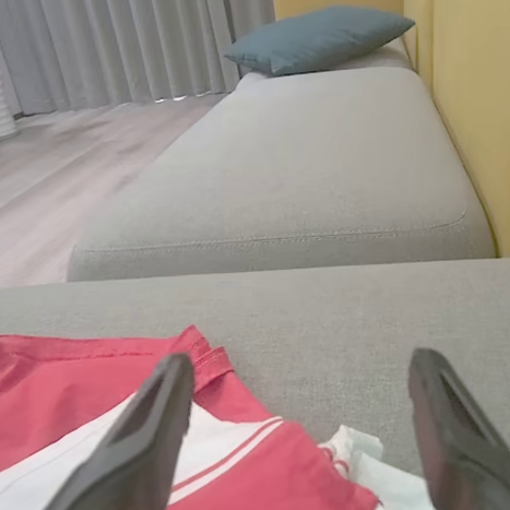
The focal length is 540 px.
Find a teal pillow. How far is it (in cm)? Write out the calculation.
Pixel: (305, 43)
Opposite edges: (235, 62), (406, 17)
Span in pixels = √((406 - 235)² + (62 - 17)²) = 177 px
Physical span ≈ 56.0 cm
Distance = focal length · physical span / span in pixels = 540 · 56.0 / 177 = 170.8 cm
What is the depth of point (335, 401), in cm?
31.1
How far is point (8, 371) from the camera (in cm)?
36.1
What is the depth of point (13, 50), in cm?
370.9
